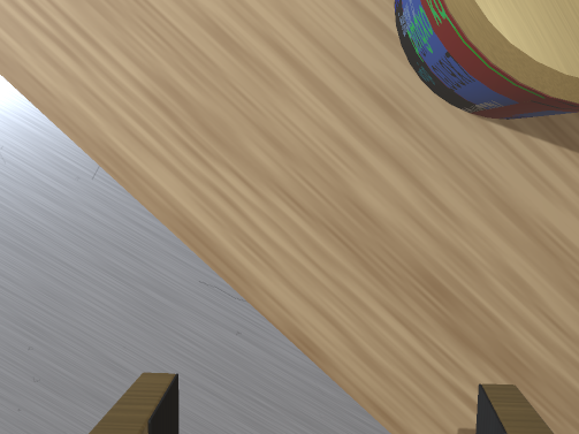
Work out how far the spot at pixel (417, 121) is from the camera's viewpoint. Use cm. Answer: Close to 24.4 centimetres.
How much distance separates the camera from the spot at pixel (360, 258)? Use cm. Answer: 25.1 centimetres, roughly.
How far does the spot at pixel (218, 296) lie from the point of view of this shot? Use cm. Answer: It's roughly 25.7 centimetres from the lens.
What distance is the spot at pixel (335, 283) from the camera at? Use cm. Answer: It's 25.3 centimetres away.
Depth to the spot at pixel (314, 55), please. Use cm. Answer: Close to 24.5 centimetres.
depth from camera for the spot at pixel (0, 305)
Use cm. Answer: Around 26.5 centimetres.
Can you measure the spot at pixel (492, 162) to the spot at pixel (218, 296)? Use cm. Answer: Best guess: 10.5 centimetres.
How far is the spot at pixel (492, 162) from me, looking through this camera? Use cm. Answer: 24.3 centimetres from the camera.
